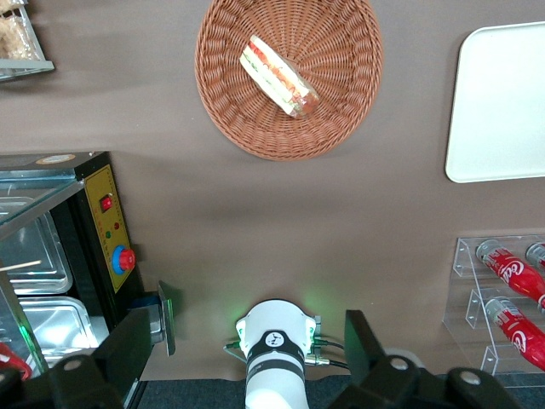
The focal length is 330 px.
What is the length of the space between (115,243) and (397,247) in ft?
1.876

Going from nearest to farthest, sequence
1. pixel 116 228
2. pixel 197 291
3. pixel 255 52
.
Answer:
pixel 255 52 < pixel 116 228 < pixel 197 291

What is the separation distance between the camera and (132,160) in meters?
0.634

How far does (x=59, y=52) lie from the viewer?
1.834 ft

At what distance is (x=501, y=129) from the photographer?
598 mm

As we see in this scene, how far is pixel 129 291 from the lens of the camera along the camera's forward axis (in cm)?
69.1

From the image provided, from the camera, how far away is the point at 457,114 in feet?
1.929

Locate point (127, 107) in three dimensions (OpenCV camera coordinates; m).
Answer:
(-0.267, -0.183, 0.594)

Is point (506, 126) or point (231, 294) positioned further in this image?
point (231, 294)

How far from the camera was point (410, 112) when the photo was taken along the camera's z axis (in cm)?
59.0

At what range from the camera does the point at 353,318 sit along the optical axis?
13.5 centimetres

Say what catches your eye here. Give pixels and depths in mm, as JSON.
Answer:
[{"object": "basket", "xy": [341, 102], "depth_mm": 568}, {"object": "sandwich", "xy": [277, 76], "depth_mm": 478}]

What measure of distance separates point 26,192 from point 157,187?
0.693 feet

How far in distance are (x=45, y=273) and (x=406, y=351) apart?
2.695ft

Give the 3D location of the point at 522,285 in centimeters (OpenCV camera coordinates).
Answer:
(44.4, 13.6, 58.8)

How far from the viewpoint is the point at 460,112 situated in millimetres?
587

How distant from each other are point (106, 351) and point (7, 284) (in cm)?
35.6

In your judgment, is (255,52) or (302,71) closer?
(255,52)
